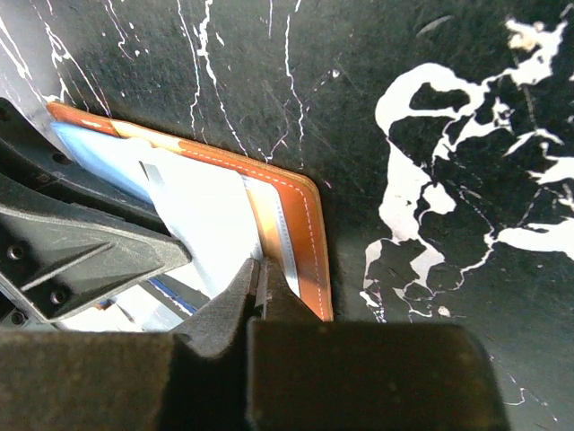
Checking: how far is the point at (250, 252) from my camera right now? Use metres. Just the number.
0.154

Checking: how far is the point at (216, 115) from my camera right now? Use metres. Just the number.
0.119

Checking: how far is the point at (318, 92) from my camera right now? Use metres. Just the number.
0.089

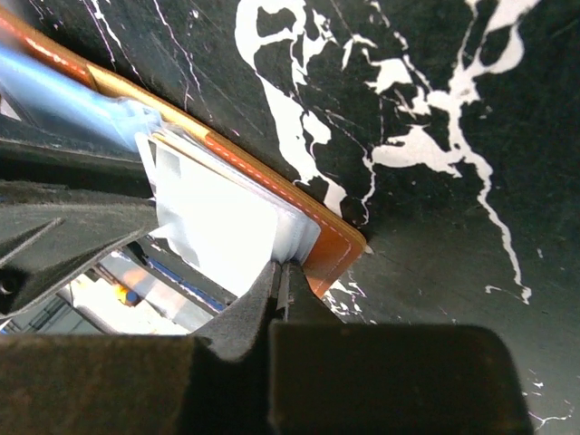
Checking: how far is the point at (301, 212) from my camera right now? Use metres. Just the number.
0.121

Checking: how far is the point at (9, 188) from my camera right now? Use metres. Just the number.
0.128

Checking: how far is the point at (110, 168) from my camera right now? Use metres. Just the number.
0.145

